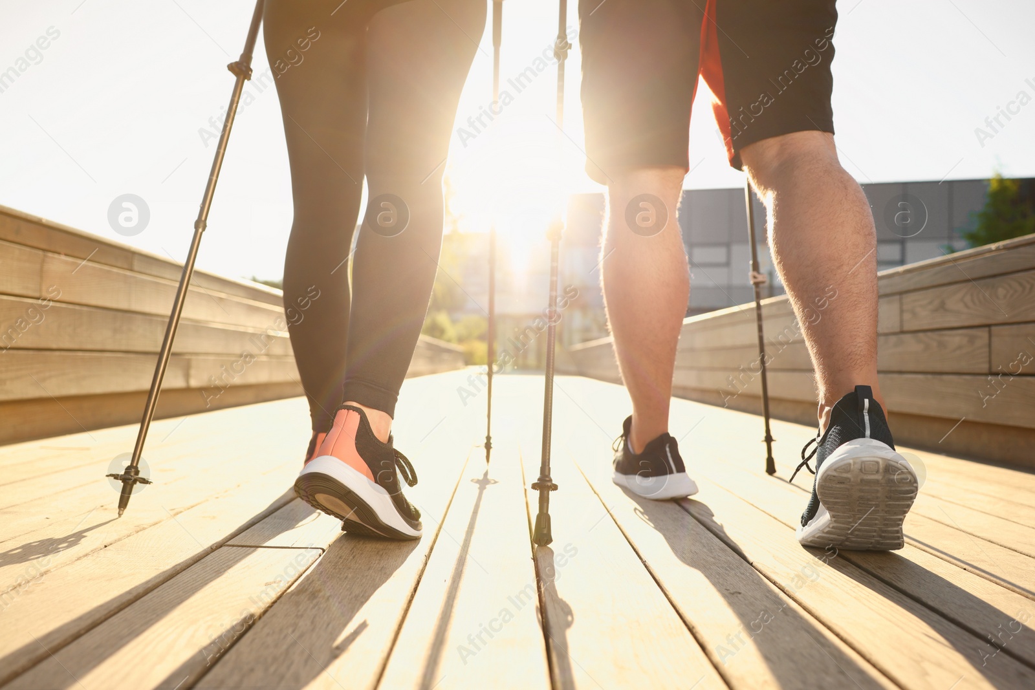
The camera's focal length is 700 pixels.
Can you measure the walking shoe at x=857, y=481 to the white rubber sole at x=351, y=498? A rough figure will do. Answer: The walking shoe at x=857, y=481 and the white rubber sole at x=351, y=498 are 57 cm apart.
